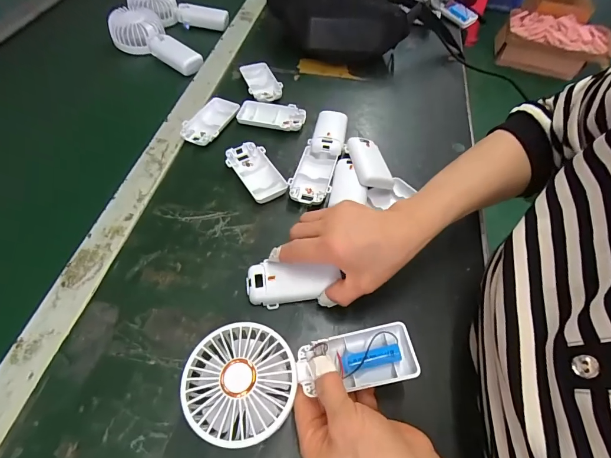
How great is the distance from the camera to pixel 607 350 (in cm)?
17.7

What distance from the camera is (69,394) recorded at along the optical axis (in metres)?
0.28

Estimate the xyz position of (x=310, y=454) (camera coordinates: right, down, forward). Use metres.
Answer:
(0.003, 0.152, 0.228)

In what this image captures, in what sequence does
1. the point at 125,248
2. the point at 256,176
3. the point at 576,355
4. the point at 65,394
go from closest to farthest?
the point at 576,355 → the point at 65,394 → the point at 125,248 → the point at 256,176

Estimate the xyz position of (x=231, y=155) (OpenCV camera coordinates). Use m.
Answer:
(-0.095, -0.095, 0.436)

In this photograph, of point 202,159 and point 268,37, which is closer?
point 202,159

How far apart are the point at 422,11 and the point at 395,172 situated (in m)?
0.31

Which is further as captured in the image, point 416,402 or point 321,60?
point 321,60

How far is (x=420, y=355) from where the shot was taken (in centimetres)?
32.2

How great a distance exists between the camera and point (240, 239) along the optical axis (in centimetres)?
38.2

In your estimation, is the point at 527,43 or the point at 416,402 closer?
the point at 416,402

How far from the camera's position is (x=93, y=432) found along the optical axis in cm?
27.0

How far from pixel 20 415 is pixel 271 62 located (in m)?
0.58

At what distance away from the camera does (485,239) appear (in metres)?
0.40

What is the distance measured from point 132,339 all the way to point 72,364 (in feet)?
0.17

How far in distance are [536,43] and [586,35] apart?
0.33m

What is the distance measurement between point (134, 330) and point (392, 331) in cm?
23.6

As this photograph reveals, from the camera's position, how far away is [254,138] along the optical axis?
0.48m

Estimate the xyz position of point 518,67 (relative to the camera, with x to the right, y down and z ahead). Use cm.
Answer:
(124.8, -94.3, 198.7)

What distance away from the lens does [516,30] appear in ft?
6.40

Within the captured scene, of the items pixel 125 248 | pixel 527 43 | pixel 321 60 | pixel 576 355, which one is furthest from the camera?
pixel 527 43

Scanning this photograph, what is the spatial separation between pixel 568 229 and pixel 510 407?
4.82 inches

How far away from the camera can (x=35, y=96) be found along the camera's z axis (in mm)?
688
